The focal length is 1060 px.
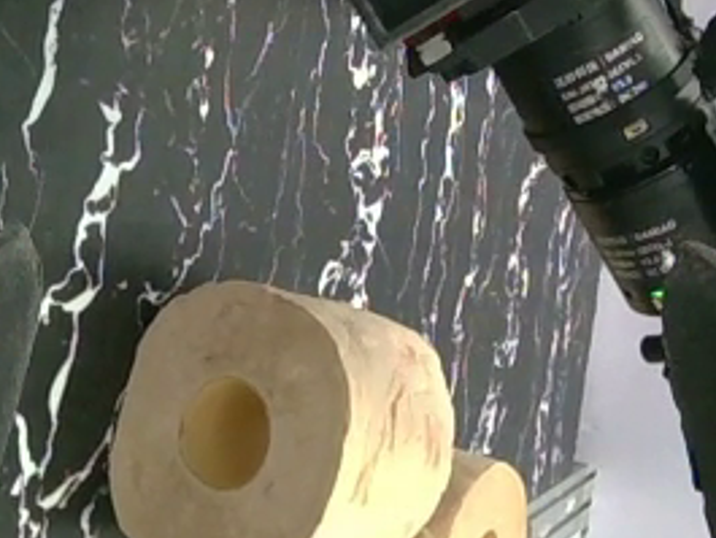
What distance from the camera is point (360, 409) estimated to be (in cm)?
40.2

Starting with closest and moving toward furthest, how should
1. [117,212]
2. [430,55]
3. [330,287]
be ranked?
1. [430,55]
2. [117,212]
3. [330,287]

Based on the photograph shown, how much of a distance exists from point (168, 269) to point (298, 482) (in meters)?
0.108

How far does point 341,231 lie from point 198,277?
0.122 m

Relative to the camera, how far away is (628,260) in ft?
1.115

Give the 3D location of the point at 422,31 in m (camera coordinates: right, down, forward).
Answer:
(0.019, -0.069, 0.303)

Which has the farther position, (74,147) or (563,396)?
(563,396)

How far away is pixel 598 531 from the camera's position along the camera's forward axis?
1.113 m

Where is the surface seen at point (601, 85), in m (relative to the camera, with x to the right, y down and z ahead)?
(0.072, -0.055, 0.312)

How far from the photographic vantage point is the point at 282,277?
528 millimetres

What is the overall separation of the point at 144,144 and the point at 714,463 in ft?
1.060

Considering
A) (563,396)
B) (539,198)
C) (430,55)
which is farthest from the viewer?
(563,396)

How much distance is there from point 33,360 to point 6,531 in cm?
6.2

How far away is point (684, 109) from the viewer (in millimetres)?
318

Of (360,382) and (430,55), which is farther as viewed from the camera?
(360,382)

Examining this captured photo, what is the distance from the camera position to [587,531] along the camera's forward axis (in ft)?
3.664

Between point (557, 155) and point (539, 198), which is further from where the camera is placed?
point (539, 198)

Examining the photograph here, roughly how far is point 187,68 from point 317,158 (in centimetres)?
11.9

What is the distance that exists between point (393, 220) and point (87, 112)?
0.870 feet

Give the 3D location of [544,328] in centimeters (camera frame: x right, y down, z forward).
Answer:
(15.7, 4.8, 91.0)

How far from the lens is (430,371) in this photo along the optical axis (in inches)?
18.53

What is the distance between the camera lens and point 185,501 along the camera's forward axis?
0.417 meters

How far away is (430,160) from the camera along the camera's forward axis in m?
0.654
